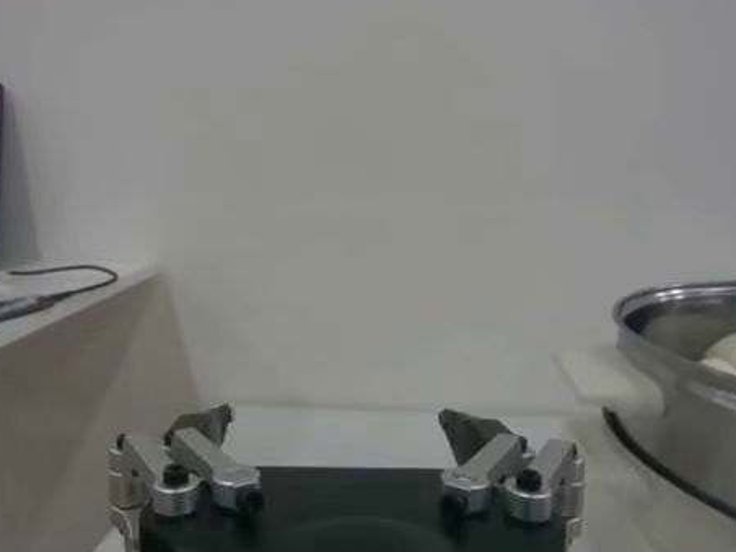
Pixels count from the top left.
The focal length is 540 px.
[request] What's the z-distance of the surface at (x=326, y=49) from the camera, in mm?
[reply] about 670 mm
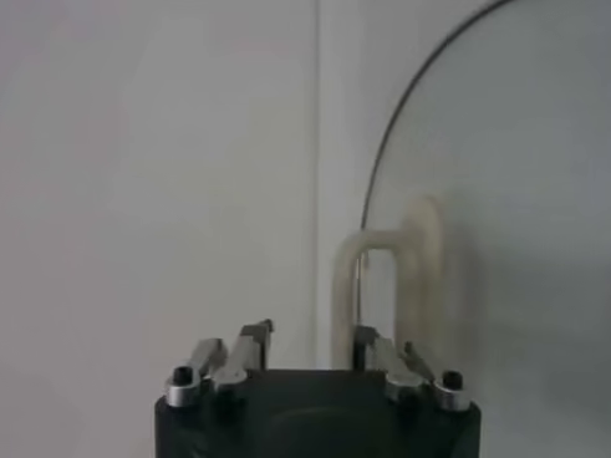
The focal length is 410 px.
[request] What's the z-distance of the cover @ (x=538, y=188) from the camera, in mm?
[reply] about 170 mm
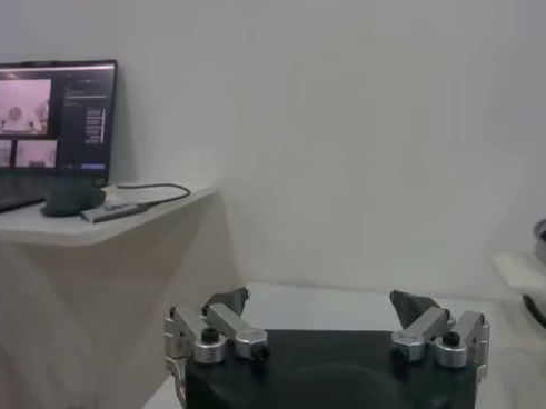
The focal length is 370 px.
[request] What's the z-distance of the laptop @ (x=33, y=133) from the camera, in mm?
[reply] about 827 mm
